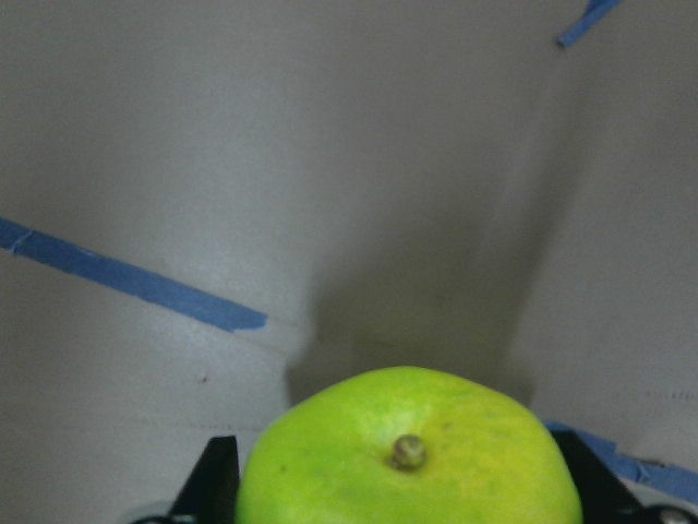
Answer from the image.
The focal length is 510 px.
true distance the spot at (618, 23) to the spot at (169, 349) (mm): 154
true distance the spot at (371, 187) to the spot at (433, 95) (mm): 28
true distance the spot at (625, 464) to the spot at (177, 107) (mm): 165
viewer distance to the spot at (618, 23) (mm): 119
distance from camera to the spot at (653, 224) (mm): 130
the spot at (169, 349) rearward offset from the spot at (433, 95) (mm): 32
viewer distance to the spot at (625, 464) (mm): 149
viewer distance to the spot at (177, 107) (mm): 141
